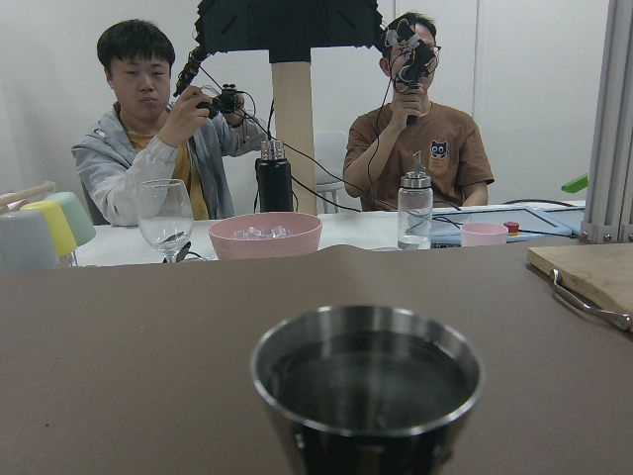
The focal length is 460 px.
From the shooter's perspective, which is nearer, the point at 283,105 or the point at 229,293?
the point at 229,293

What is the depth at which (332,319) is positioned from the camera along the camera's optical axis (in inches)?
10.31

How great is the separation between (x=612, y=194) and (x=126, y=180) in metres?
1.098

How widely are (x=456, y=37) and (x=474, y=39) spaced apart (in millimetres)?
94

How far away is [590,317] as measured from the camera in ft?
1.301

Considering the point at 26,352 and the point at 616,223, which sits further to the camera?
the point at 616,223

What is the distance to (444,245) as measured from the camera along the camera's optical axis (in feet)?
2.952

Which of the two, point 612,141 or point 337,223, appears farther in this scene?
point 337,223

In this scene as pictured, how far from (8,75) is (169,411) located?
2541mm

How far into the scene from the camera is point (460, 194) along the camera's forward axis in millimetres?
1542

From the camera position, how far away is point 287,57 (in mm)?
1093

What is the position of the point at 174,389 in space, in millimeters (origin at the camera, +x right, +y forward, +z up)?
(-100, 321, -104)

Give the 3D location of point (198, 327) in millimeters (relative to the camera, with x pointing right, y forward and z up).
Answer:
(-107, 413, -78)

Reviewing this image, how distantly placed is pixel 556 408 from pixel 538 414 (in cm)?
1.4

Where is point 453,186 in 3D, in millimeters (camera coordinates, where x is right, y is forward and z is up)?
(454, 1535, 178)

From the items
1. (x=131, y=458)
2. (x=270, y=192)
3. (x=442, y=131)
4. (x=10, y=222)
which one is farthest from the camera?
(x=442, y=131)

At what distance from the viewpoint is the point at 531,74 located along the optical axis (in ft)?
7.892

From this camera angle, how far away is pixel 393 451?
0.581ft

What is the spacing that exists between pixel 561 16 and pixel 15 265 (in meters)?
2.651

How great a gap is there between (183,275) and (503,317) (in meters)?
0.351

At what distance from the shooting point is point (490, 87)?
7.885 ft

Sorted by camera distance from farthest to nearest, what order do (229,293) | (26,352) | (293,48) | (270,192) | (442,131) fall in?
(442,131)
(293,48)
(270,192)
(229,293)
(26,352)

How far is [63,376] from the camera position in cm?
34.3
